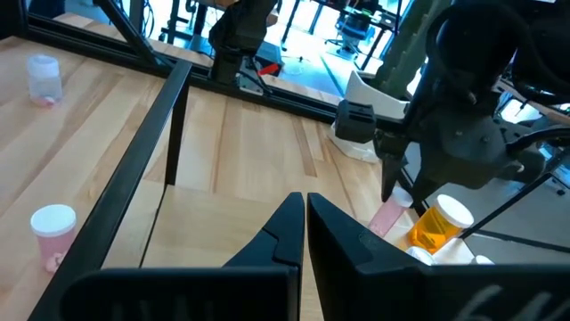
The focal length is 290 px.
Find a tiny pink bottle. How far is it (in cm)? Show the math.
Location: (393, 209)
Edges: (381, 205), (398, 218)
Size in pixels = √((398 − 381)² + (218 − 205)²) = 21 px
True size ≈ 2.2 cm
Distance = focal length × true size ÷ size in pixels = 290 × 2.2 ÷ 21 = 30.4 cm
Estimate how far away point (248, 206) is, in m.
0.312
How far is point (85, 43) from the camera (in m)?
0.523
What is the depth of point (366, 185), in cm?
51.4
